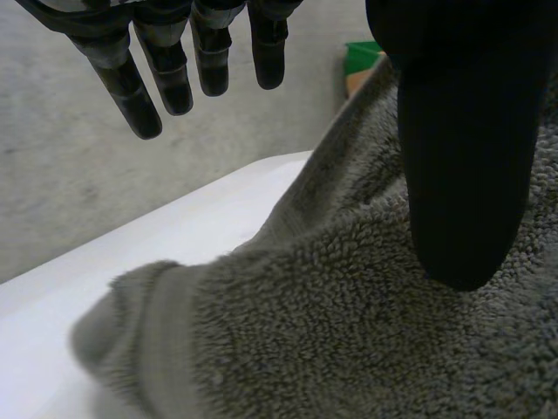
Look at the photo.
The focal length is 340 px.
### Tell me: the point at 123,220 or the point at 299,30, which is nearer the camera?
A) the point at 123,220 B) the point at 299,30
A) the point at 123,220

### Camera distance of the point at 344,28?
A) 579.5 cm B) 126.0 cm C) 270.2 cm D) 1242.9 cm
B) 126.0 cm

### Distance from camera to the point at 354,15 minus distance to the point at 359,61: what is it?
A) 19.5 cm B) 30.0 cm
A) 19.5 cm

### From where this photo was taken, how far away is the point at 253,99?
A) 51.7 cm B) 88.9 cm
B) 88.9 cm

